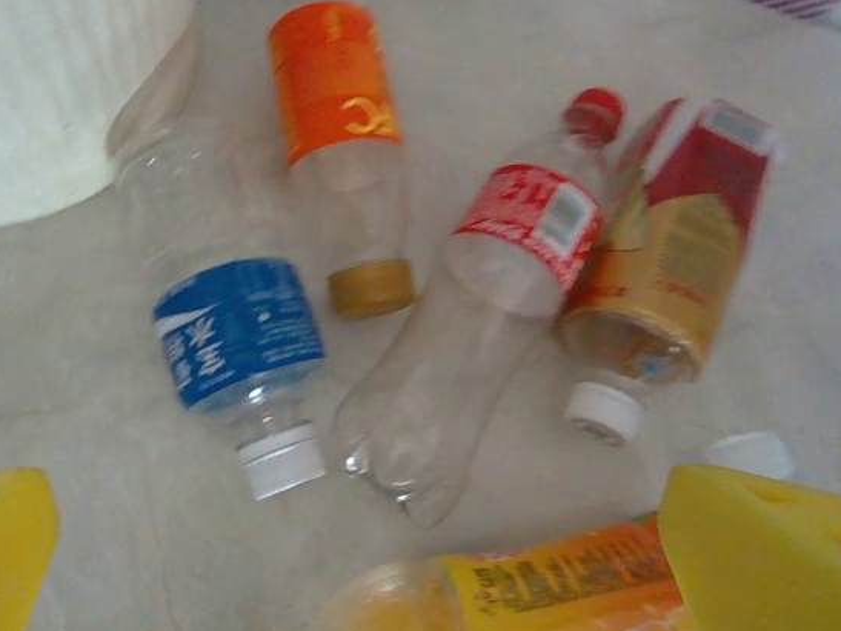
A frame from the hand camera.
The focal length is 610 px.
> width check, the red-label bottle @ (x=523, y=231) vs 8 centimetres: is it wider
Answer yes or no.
No
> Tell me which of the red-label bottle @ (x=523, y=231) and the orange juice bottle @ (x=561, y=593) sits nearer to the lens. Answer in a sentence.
Between the red-label bottle @ (x=523, y=231) and the orange juice bottle @ (x=561, y=593), the one closer to the camera is the orange juice bottle.
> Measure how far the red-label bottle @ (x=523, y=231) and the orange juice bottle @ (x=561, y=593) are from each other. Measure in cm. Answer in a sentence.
Measured in 3D, the distance from the red-label bottle @ (x=523, y=231) to the orange juice bottle @ (x=561, y=593) is 14.3 centimetres.
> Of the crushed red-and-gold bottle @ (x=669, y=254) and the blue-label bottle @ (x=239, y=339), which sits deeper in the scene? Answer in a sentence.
Between the crushed red-and-gold bottle @ (x=669, y=254) and the blue-label bottle @ (x=239, y=339), the greater distance from the camera belongs to the crushed red-and-gold bottle.
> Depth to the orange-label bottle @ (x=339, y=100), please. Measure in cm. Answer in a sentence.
Along the camera's viewing axis, the orange-label bottle @ (x=339, y=100) is 27.8 centimetres out.
